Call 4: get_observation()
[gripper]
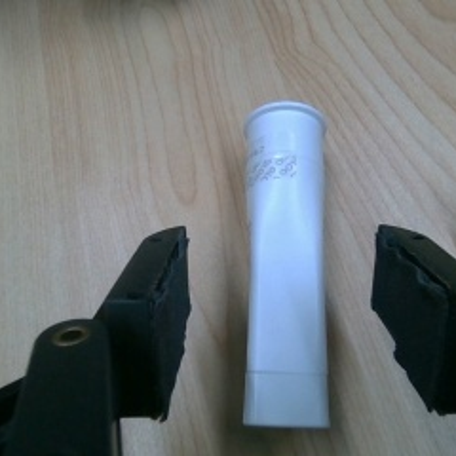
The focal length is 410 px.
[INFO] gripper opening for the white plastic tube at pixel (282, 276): 0.7 inches
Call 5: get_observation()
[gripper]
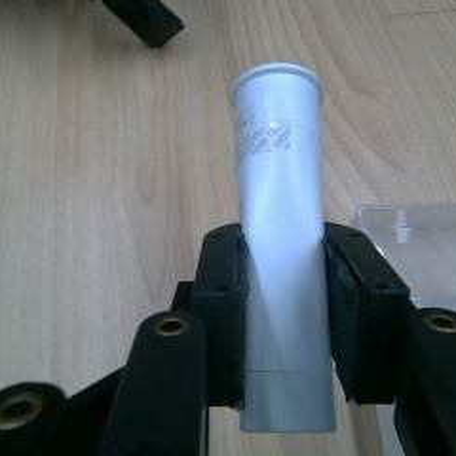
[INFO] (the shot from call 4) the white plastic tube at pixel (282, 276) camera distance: 4.2 inches
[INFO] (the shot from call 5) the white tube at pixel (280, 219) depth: 3.5 inches
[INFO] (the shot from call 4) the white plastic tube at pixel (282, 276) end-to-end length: 3.5 inches
